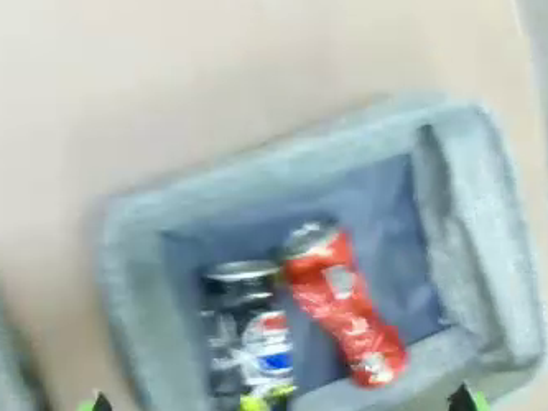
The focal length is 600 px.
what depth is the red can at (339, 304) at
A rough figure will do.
410 mm

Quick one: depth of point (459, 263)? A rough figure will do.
456 mm

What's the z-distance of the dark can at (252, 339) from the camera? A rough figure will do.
389 mm

